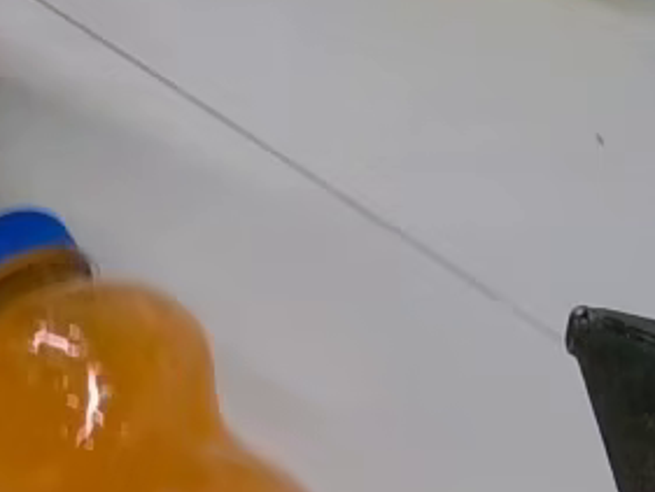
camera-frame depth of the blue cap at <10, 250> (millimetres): 188
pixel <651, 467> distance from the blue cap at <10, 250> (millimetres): 138
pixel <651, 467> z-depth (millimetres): 92
